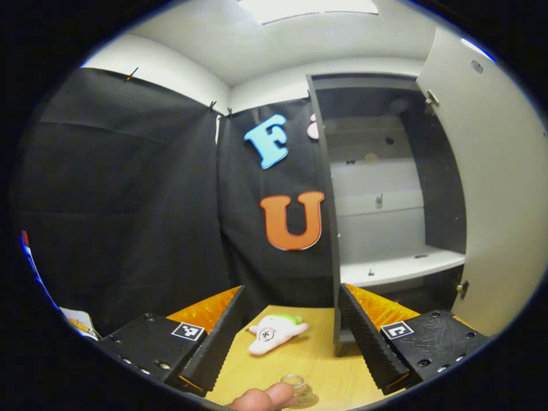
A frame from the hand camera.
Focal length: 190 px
Q1. does the cabinet at (383, 211) exceed 90 centimeters in distance from the camera
Options: Yes | No
A1. No

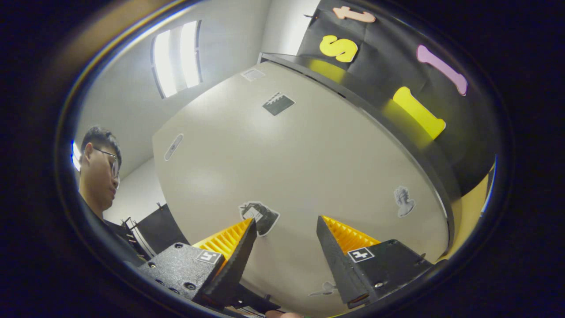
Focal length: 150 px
Q2. does the cabinet door at (282, 159) exceed 7 centimeters in distance from the camera
Options: No | Yes
A2. Yes

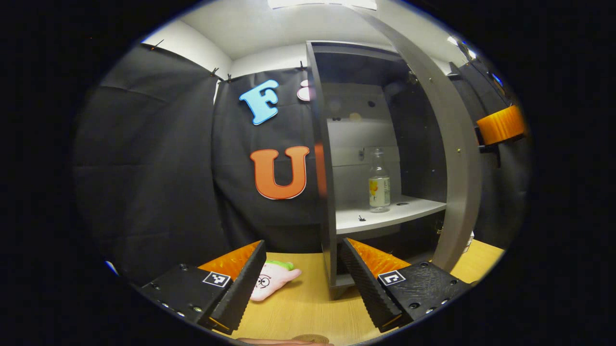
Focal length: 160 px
Q3. does the spot at pixel (202, 164) exceed 40 centimeters in distance from the camera
Options: No | Yes
A3. Yes

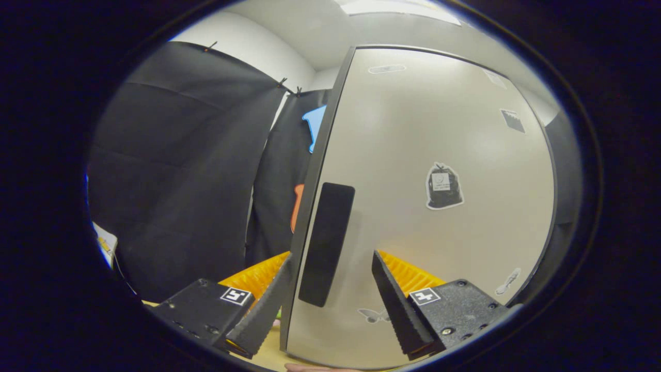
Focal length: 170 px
Q4. does the spot at pixel (239, 201) exceed 70 centimeters in distance from the camera
Options: Yes | No
A4. No

